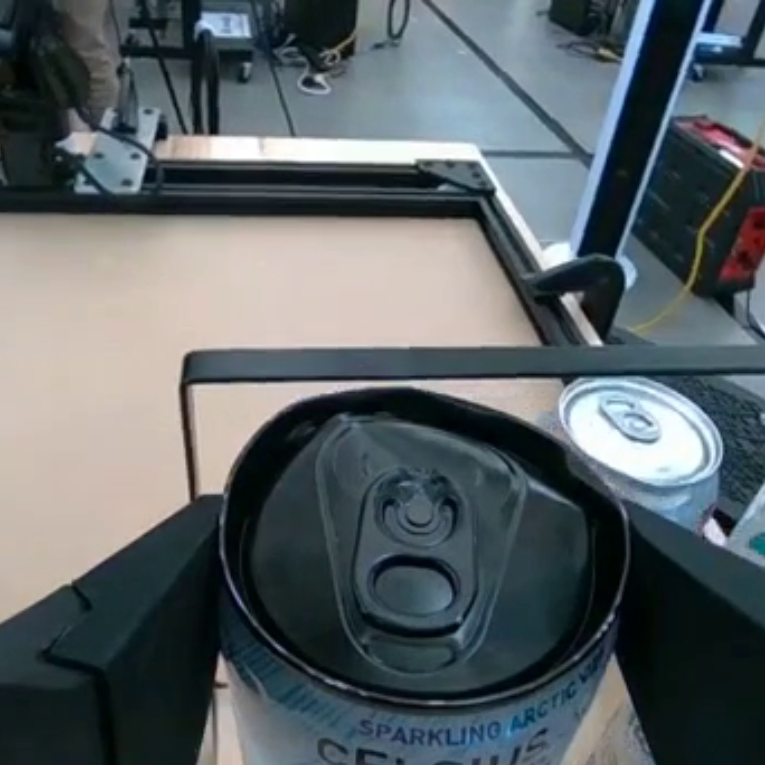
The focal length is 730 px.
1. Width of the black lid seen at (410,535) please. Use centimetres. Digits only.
4.8
